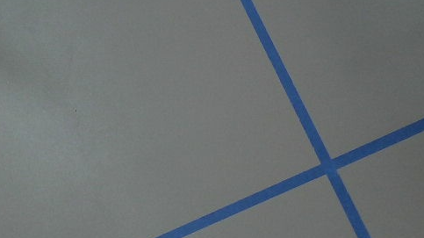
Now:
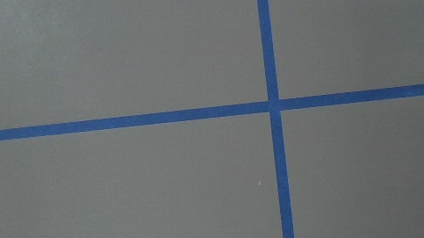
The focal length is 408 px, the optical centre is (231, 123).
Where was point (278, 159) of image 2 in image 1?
[352, 218]
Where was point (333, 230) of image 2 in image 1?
out of view
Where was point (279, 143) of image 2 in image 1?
[347, 202]
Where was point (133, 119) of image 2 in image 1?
[199, 222]
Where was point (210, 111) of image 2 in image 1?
[269, 191]
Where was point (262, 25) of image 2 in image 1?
[291, 94]
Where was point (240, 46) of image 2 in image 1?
[277, 120]
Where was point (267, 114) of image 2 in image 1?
[325, 177]
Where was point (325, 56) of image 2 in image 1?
[361, 103]
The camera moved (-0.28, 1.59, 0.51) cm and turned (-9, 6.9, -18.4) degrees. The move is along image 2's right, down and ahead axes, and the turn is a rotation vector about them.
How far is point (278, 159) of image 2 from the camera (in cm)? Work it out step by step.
Same point in image 1: (352, 218)
Lens distortion: small
With the camera's turn undone = (352, 218) rotated by (9, -6.9, 18.4) degrees = (274, 176)
Disparity in y = 176 - 159 = 17 px
Pixels from centre = 176 - 123 = 53 px
Depth = (focal length * move down - pixels from centre * move ahead) / disparity = (408 * 1.59 - 53 * 0.51) / 17 = (648.72 - 27.03) / 17 = 621.69 / 17 = 36.6 cm
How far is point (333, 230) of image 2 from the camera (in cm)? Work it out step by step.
Same point in image 1: out of view, so can't triangulate
Depth by eye ~ 35.8 cm
